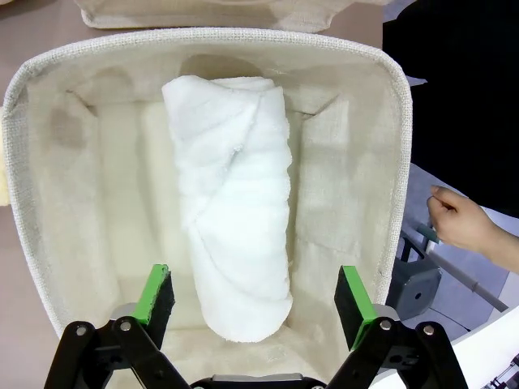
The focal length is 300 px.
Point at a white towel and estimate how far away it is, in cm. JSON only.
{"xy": [235, 203], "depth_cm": 18.8}
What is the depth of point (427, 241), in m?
1.485
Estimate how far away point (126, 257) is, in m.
0.255
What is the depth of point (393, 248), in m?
0.190
